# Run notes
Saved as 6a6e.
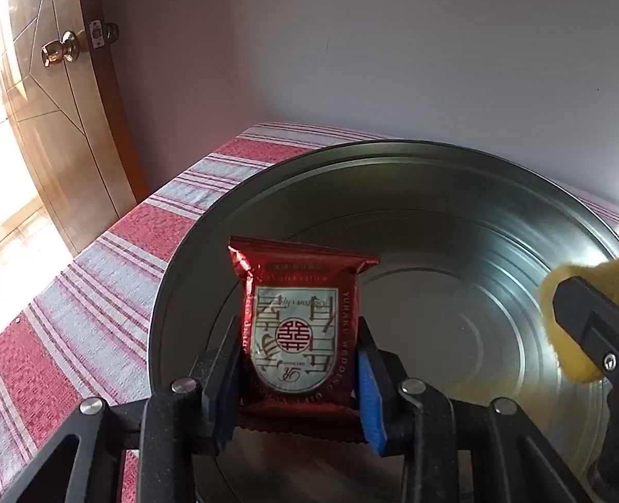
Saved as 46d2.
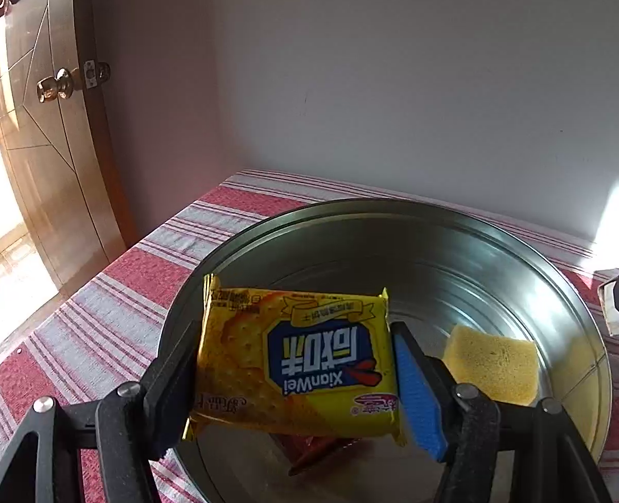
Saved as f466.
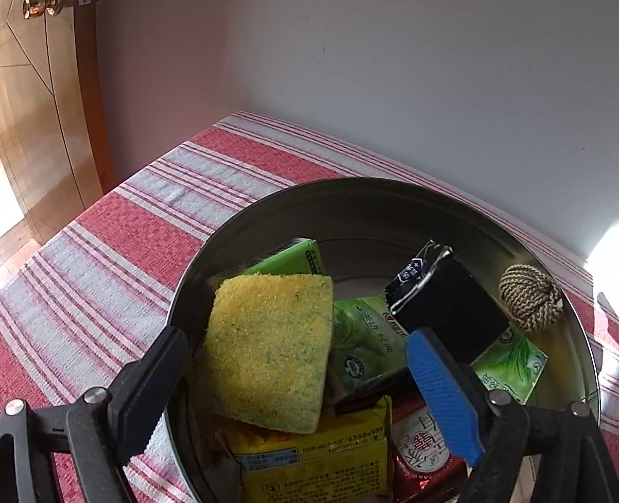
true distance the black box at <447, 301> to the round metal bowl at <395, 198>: 10.9 centimetres
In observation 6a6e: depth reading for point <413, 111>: 37.8 centimetres
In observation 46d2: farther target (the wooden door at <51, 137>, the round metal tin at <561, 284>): the wooden door
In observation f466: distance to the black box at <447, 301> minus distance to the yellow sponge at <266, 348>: 2.9 centimetres
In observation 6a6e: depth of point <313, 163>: 21.6 centimetres
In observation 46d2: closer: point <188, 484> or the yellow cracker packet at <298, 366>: the yellow cracker packet at <298, 366>
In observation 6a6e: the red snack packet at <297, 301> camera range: 10.4 centimetres
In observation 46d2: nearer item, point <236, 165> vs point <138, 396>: point <138, 396>
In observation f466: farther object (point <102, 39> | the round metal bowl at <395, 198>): point <102, 39>
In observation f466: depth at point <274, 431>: 12.1 centimetres
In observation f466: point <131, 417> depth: 6.3 centimetres
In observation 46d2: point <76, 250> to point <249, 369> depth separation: 66.9 centimetres
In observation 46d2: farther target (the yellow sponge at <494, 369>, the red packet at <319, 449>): the yellow sponge
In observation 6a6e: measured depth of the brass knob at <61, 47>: 34.5 centimetres
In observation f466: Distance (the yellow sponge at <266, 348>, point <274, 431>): 3.9 centimetres
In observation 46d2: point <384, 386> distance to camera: 9.6 centimetres
